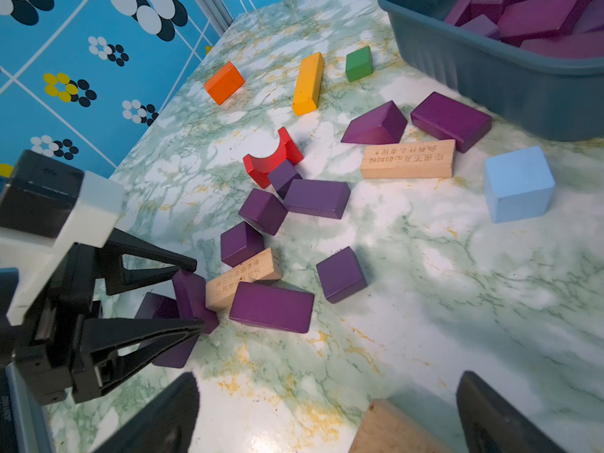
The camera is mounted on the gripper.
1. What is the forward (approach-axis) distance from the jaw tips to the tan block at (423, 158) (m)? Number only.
0.155
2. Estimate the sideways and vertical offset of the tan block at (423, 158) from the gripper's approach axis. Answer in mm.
right 81, up 43
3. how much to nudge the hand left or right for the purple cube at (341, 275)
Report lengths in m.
right 0.015
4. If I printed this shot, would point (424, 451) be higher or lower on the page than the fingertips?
lower
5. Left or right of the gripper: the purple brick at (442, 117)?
right
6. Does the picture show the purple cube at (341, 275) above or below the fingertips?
above
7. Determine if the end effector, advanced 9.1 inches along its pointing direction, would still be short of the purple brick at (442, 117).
no
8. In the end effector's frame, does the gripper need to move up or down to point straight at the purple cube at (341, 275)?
down
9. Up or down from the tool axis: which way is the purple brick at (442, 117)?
up
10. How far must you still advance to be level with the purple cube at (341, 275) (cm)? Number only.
10.4
